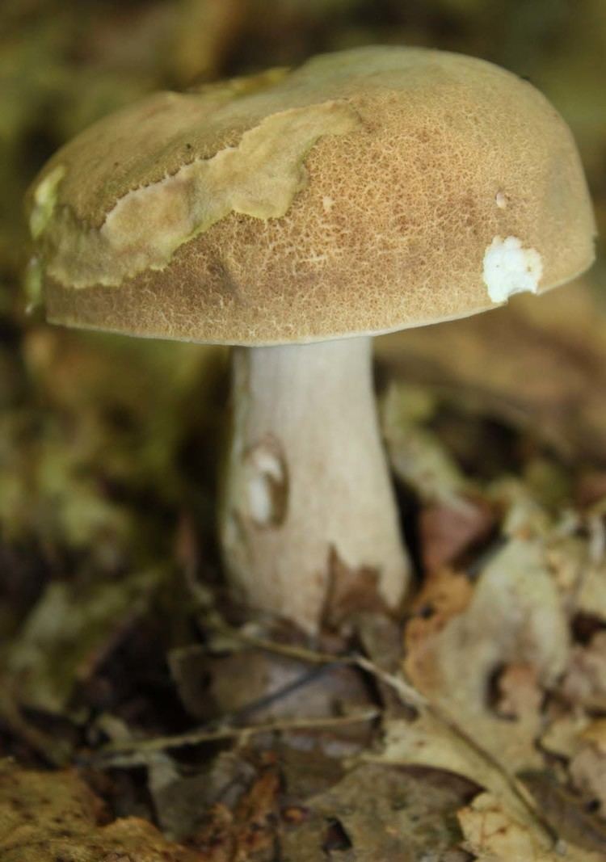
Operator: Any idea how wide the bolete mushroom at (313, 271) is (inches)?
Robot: It's about 3.4 inches across.
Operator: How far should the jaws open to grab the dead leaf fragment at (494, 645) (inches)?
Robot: That'd be about 1.2 inches.
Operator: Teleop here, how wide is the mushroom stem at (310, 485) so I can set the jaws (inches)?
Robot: Around 1.2 inches, I'd say.
